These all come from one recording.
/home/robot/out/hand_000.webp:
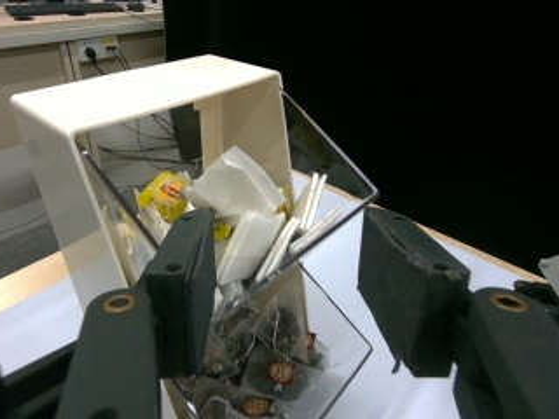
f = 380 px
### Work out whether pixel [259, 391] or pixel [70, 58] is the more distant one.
Pixel [70, 58], I'd say.

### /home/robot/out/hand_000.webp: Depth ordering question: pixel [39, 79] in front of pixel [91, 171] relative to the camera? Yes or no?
no

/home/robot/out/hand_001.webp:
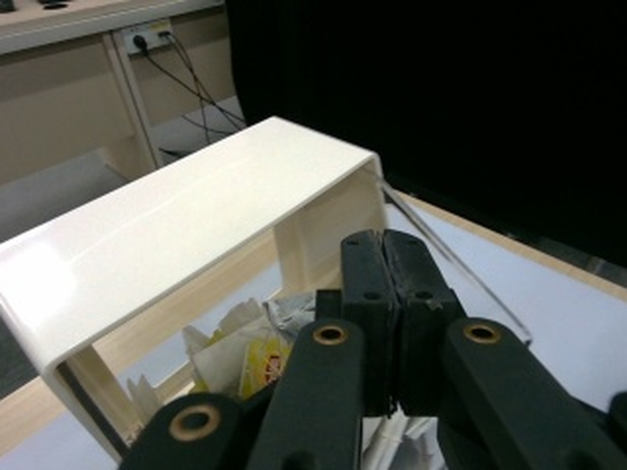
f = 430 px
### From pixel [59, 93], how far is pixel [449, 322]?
I'd say 1.559 metres.

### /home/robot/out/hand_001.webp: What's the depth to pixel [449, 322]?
Depth: 0.079 metres.

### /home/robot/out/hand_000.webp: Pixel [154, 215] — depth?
Looks like 0.193 metres.

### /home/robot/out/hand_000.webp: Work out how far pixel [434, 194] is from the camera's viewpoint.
That's 1.159 metres.

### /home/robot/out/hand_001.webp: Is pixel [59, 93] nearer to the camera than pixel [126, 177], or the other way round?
The closer one is pixel [59, 93].

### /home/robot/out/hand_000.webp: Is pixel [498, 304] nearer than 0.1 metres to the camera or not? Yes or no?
yes

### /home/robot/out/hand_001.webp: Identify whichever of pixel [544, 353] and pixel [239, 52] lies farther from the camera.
Pixel [239, 52] is further.

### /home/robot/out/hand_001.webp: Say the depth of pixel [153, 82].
1.522 metres.

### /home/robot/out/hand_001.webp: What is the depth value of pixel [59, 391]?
0.115 metres from the camera.

